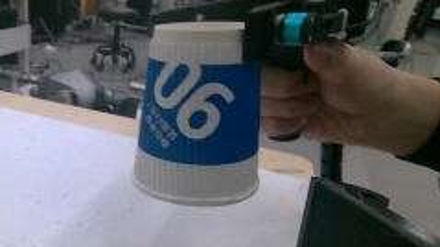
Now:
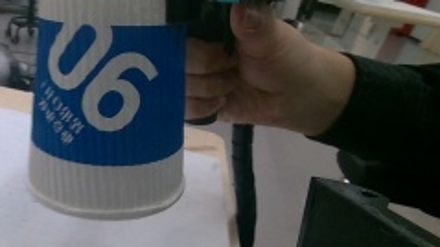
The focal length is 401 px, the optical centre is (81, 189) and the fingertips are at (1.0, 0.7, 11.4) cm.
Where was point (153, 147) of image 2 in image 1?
[230, 152]
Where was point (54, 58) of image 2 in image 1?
[158, 86]
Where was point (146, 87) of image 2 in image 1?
[225, 108]
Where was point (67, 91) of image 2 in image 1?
[166, 109]
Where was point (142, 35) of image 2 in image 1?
[223, 71]
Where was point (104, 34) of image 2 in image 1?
[195, 70]
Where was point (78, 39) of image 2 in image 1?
[176, 73]
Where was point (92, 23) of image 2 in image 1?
[187, 62]
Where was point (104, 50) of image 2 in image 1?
[194, 81]
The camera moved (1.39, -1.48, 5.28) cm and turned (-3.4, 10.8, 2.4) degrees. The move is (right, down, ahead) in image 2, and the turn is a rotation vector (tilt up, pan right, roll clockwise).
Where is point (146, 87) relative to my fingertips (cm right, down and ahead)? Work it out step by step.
Same point in image 1: (225, 108)
Lens distortion: small
With the camera's turn undone = (225, 108) rotated by (3.4, -10.8, -2.4) degrees = (142, 83)
Parallax in x = 142 - 146 = -4 px, too small to triangulate
Estimated depth: about 15.0 cm
Right of the camera = (x - centre x) * depth / focal length = (146 - 81) * 15.0 / 401 = 2.4 cm
Down from the camera = (y - centre y) * depth / focal length = (87 - 189) * 15.0 / 401 = -3.8 cm
From the fingertips = (right, down, depth) - fingertips = (2.4, -3.8, 15.0) - (1.0, 0.7, 11.4) = (1.4, -4.5, 3.6) cm
If I closed now, would that point be between the fingertips? no
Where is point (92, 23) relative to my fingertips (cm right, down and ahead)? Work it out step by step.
Same point in image 1: (187, 62)
Lens distortion: small
With the camera's turn undone = (187, 62) rotated by (3.4, -10.8, -2.4) degrees = (105, 37)
Parallax in y = 37 - 23 = 14 px
Pixels from centre = 37 - 189 = -152 px
Depth = (focal length * move down - pixels from centre * move ahead) / parallax = (401 * (-1.48) - (-152) * 5.28) / 14 = (-593.48 - (-802.56)) / 14 = 209.08 / 14 = 14.9 cm
Right of the camera = (x - centre x) * depth / focal length = (92 - 81) * 14.9 / 401 = 0.4 cm
Down from the camera = (y - centre y) * depth / focal length = (23 - 189) * 14.9 / 401 = -6.2 cm
From the fingertips = (right, down, depth) - fingertips = (0.4, -6.2, 14.9) - (1.0, 0.7, 11.4) = (-0.6, -6.9, 3.5) cm
If I closed now, would that point be between the fingertips? no
